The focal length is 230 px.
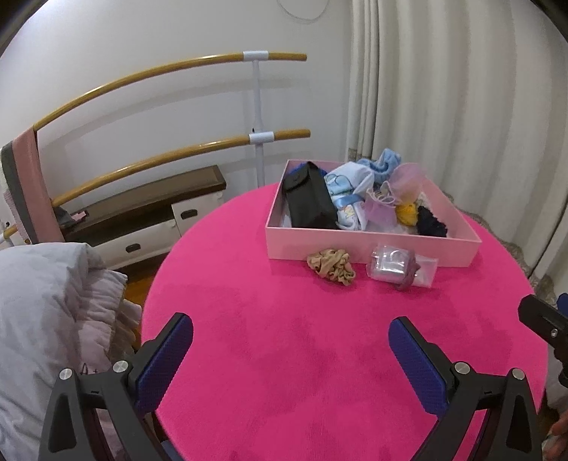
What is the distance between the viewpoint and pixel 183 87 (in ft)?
3.561

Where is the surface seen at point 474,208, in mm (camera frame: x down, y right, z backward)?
(-131, 990, -946)

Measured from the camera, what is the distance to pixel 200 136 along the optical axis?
50.35 inches

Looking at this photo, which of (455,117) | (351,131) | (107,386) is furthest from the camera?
(351,131)

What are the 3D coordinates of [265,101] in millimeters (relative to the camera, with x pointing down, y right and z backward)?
(-769, -108, -1265)

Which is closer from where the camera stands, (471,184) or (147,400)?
(147,400)

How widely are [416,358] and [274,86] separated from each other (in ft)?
4.814

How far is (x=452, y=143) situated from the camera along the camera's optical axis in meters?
1.000

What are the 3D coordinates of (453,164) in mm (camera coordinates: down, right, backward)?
(-382, 936, -1043)

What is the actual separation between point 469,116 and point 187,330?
4.548 feet

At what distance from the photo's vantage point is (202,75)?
3.527 feet

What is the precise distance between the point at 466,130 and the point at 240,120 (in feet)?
4.181

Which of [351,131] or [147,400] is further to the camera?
[351,131]

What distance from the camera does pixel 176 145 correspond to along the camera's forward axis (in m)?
1.259

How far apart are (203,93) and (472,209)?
160.0 centimetres

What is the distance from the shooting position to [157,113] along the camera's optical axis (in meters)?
1.114

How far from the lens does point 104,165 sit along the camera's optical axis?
1150mm

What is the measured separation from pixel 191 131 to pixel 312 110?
747 mm

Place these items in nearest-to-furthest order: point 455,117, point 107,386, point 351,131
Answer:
point 107,386
point 455,117
point 351,131

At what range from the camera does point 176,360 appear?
0.083 m

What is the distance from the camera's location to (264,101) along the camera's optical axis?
1.261 m

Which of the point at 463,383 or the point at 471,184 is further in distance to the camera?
the point at 471,184

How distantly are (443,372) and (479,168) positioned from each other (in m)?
1.261
